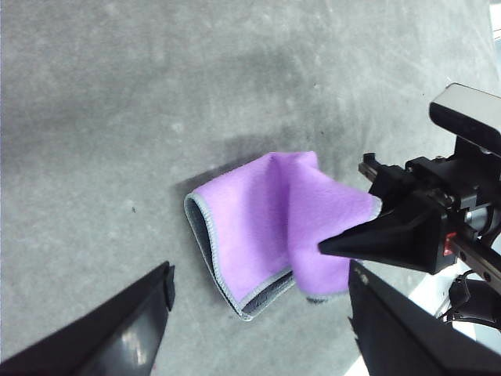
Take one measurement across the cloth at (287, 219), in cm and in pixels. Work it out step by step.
Actual size ~ 12.3 cm
Edge pixels: (259, 158), (323, 299)
Size in the image = sqrt((323 - 259)**2 + (299 - 158)**2) = 155 px
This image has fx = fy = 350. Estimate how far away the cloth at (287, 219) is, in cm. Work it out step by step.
Depth = focal length * actual size / size in the image = 350 * 12.3 / 155 = 27.8 cm
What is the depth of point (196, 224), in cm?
27.4
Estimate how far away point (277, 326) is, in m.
0.332
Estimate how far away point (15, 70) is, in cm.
20.7
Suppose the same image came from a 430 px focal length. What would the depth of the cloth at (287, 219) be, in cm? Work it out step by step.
Depth = focal length * actual size / size in the image = 430 * 12.3 / 155 = 34.1 cm
